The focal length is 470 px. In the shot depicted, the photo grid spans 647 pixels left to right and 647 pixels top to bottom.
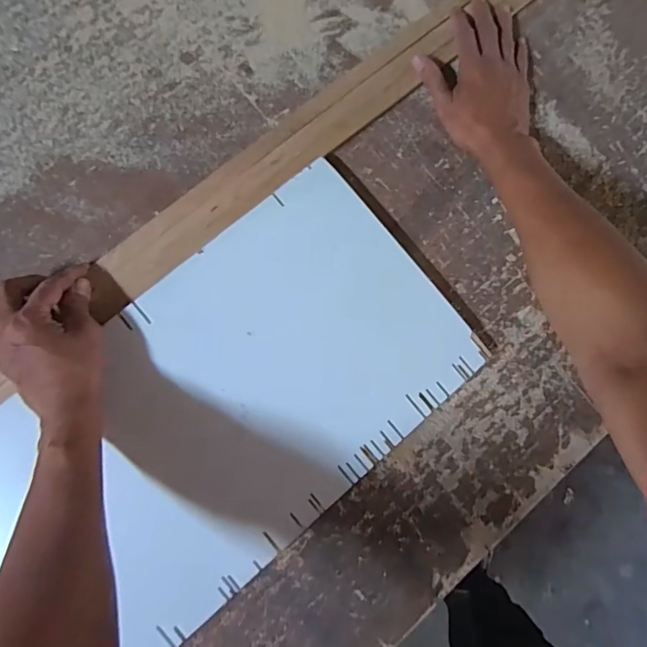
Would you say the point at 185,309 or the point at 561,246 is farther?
the point at 185,309

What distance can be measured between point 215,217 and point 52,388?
20.6 cm

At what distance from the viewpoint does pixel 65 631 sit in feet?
0.98

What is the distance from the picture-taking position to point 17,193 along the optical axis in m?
0.48

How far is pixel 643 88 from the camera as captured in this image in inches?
19.55

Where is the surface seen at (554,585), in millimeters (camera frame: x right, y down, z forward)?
(604, 666, 1237)

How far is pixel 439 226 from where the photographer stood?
1.609ft

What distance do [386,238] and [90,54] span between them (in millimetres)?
359

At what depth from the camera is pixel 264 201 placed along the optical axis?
47.1cm

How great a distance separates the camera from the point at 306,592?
0.48m

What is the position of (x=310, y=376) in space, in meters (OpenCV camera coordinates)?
(-0.009, 0.049, 0.474)

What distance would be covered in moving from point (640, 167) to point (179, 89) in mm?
517

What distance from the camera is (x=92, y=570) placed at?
0.33m

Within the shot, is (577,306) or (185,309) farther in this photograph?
(185,309)

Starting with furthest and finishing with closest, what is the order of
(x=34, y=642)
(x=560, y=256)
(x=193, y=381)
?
(x=193, y=381)
(x=560, y=256)
(x=34, y=642)

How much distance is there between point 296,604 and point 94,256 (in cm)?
39.0

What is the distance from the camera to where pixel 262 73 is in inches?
19.19

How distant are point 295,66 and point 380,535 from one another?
1.626ft

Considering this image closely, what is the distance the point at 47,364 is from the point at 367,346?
27.8 cm

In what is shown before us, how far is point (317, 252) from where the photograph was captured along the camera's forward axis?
468 millimetres

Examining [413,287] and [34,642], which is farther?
[413,287]

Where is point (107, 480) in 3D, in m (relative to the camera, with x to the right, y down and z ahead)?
(-0.188, 0.135, 0.449)

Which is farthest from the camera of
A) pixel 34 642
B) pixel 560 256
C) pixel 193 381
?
pixel 193 381
